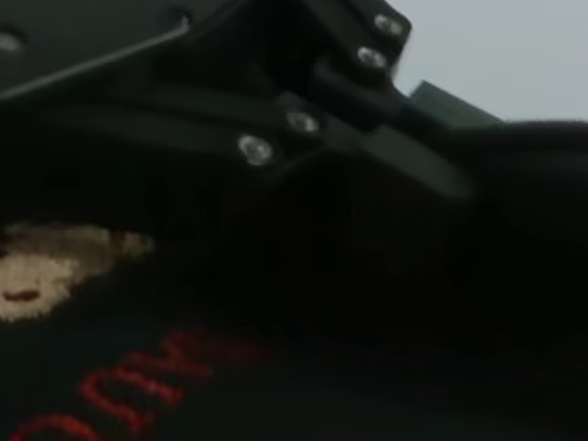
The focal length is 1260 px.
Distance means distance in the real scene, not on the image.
The distance of the point at (501, 404) from the point at (553, 38) is about 551 mm.
Measured from the camera, the point at (553, 38) is 683 mm away.
The point at (501, 404) appears at a camera distance of 157 mm.
The camera sees the point at (578, 199) at a depth of 160 mm.
